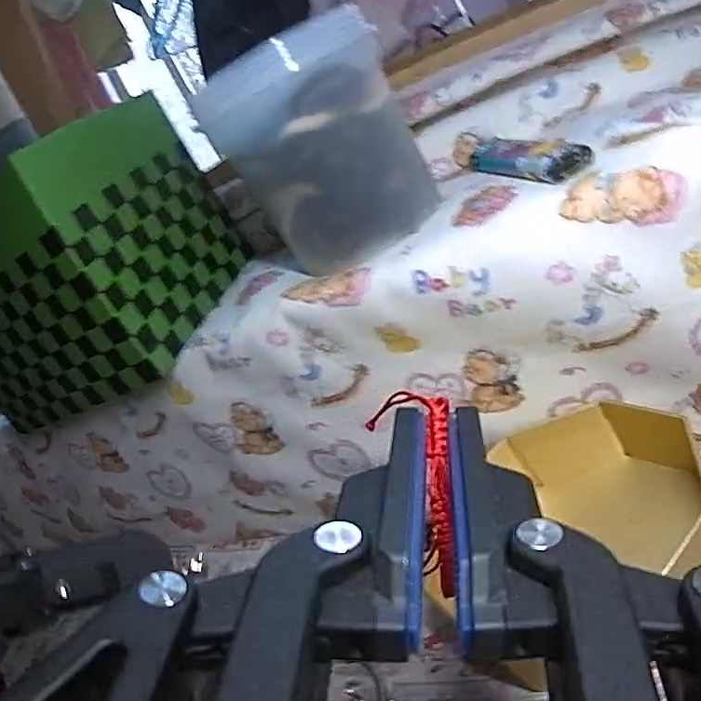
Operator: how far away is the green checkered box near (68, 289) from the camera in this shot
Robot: Estimated at 23.5 centimeters.
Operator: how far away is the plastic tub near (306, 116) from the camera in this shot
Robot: Estimated at 22.7 centimeters.
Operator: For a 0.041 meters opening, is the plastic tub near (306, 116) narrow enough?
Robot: Nope
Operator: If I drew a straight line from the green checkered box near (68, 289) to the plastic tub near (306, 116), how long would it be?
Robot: Roughly 14.4 centimeters.
